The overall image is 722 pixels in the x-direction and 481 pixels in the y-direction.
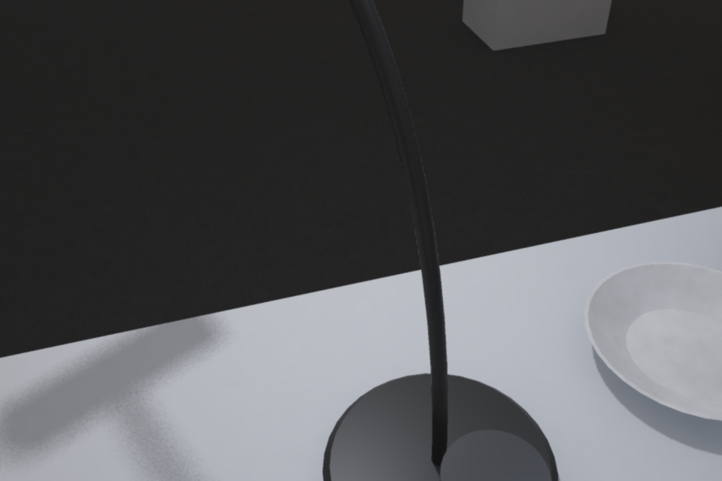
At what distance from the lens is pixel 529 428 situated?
0.445m

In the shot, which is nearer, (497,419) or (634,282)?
(497,419)

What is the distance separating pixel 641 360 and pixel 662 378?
2.0 cm

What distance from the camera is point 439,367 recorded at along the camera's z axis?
14.60 inches

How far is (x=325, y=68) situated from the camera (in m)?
2.468

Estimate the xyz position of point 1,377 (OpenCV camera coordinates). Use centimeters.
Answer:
(-27.6, 10.5, 51.8)

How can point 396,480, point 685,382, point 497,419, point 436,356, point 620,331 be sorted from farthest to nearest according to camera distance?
1. point 620,331
2. point 685,382
3. point 497,419
4. point 396,480
5. point 436,356

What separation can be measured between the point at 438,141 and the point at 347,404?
63.96 inches

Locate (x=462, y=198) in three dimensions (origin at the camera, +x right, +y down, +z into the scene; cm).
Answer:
(27.1, -11.2, 180.5)

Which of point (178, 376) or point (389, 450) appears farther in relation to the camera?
point (178, 376)

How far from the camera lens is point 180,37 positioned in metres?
2.745

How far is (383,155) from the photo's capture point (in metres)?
1.986

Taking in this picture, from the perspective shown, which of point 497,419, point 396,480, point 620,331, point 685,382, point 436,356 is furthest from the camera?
point 620,331

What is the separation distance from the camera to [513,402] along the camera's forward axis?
0.462m

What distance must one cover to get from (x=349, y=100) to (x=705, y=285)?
182.2 cm

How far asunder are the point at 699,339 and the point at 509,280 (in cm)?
15.2

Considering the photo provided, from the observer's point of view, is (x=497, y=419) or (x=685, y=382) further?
(x=685, y=382)

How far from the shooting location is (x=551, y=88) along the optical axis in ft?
7.478

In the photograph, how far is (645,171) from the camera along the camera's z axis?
6.145ft

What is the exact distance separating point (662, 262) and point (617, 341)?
90mm

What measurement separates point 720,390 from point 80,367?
18.69 inches

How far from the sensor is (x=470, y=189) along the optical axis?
183.6 cm

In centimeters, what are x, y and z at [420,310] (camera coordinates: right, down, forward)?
(4.9, 5.8, 55.8)
